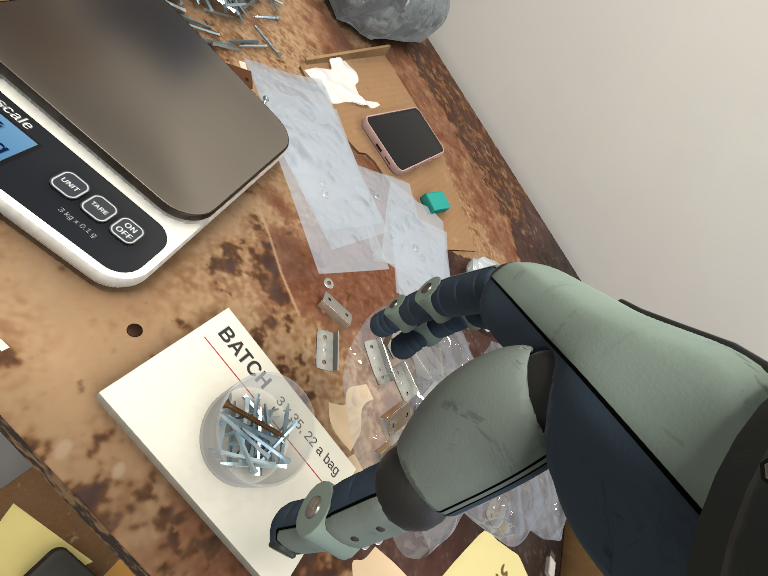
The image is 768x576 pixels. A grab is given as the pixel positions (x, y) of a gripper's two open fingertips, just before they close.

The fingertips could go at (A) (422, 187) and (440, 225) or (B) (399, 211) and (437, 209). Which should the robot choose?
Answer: A

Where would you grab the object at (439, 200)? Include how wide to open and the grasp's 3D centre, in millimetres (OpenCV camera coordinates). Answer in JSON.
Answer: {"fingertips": [[422, 189], [439, 223]], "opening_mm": 45, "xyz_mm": [56, -97, 473]}

